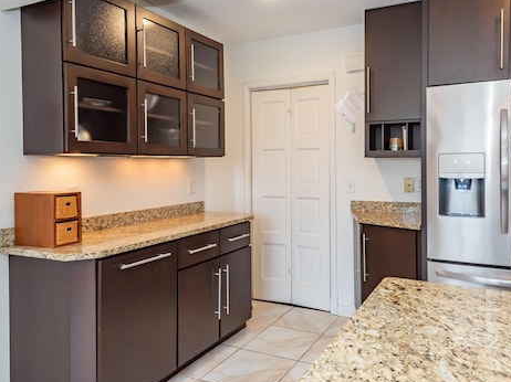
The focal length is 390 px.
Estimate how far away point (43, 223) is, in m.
2.016
